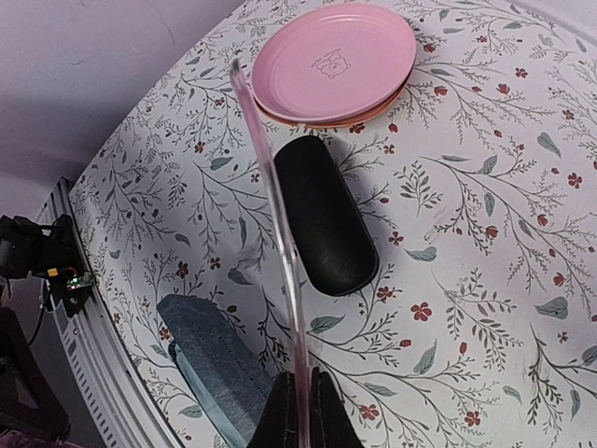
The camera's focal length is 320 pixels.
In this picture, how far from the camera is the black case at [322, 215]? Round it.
About 0.27 metres from the camera.

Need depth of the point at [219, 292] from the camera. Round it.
I'd say 0.32 metres.

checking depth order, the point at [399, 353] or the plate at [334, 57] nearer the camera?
The point at [399, 353] is in front.

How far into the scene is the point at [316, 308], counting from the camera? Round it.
That's 0.28 metres.

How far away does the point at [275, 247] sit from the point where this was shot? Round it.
Depth: 0.31 metres.

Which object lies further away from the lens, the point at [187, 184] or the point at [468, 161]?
the point at [187, 184]

